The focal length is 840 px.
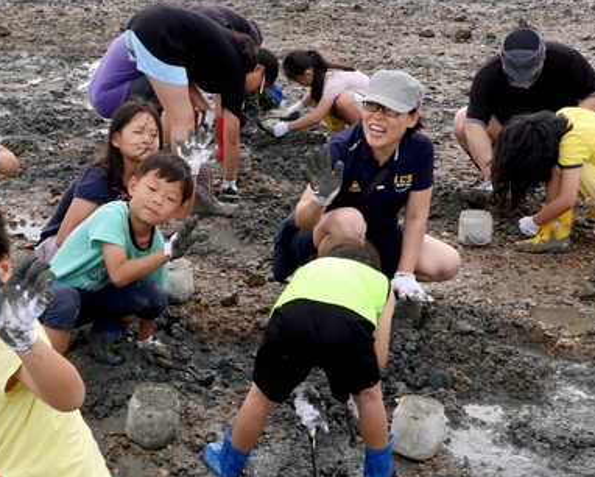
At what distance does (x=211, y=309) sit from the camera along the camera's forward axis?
13.4 ft

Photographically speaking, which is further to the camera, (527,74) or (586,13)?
(586,13)

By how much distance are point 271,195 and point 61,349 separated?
99.1 inches

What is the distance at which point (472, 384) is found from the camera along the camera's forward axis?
11.6 ft

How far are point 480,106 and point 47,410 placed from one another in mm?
3956

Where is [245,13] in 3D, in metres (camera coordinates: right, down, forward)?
(-0.80, -3.40, 12.94)

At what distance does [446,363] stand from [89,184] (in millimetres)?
1725

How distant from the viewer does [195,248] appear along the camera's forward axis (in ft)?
15.8

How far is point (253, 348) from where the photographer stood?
3760 millimetres

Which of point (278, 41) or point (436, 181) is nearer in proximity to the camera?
point (436, 181)

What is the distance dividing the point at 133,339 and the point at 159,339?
117 millimetres

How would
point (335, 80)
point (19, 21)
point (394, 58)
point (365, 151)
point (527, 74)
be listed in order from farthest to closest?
point (19, 21), point (394, 58), point (335, 80), point (527, 74), point (365, 151)

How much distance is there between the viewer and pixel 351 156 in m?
3.75

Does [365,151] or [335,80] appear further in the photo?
[335,80]

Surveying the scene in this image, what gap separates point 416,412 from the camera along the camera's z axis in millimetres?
2983

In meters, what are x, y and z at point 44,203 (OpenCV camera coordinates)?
(-1.59, -0.22, 5.28)

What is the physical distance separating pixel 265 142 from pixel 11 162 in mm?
2874

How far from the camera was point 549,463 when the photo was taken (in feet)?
9.99

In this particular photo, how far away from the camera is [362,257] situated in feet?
9.34

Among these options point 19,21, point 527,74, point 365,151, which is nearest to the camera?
point 365,151

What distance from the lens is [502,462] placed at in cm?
306

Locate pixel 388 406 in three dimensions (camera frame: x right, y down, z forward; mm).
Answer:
(361, 665, 3344)

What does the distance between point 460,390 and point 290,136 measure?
11.7ft
